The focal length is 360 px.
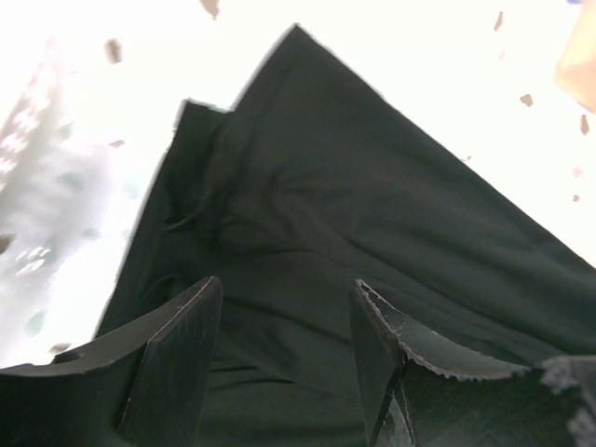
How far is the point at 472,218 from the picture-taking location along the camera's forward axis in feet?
0.859

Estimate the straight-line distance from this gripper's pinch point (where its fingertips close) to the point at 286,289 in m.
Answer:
0.079

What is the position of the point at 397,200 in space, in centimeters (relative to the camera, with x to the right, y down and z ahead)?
(6.2, -1.7, 24.3)

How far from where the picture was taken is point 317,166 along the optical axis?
0.225 m

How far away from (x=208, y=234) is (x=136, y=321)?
11.5 cm

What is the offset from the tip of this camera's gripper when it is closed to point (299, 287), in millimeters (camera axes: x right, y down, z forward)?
(5, 14, 80)

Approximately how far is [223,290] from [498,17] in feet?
0.885

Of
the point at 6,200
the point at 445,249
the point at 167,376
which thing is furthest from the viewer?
the point at 445,249

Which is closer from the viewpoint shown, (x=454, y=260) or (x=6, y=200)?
(x=6, y=200)

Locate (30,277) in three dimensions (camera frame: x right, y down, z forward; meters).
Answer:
(-0.145, 0.027, 0.190)

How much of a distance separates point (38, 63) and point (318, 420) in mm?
264

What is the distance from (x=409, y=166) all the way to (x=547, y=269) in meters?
0.145

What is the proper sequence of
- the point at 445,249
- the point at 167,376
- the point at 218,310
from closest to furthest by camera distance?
the point at 167,376 → the point at 218,310 → the point at 445,249

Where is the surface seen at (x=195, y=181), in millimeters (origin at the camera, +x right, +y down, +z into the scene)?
(-62, -26, 205)

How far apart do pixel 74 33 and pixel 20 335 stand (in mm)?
161

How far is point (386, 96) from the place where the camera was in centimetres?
23.9

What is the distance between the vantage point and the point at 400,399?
0.247 feet

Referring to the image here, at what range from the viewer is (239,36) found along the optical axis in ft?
0.686

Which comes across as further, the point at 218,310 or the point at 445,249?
the point at 445,249

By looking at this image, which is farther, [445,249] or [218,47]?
[445,249]

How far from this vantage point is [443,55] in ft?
0.814

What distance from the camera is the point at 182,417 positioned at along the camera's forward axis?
0.101 m

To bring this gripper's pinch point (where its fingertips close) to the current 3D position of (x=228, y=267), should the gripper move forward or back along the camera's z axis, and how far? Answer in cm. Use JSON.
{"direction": "forward", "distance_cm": 6.7}

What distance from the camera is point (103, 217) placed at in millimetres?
197

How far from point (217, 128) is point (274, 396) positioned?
0.557ft

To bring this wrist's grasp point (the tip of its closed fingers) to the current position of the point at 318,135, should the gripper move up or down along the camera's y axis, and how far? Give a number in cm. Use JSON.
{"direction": "up", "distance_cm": 8.1}

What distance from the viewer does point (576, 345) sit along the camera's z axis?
0.943 ft
